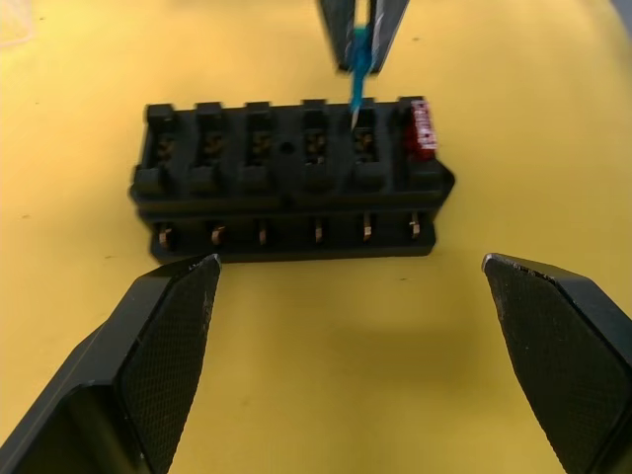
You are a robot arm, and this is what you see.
Prompt: What's the 3D distance the red fuse at (420, 137) to the black fuse box at (260, 182), in centimeters?
Response: about 5cm

Prompt: How far should the jaws open to grab the black fuse box, in centimeters?
Response: about 5cm

Prompt: What's the biggest dimension of the black fuse box, in centimeters?
Response: about 11cm

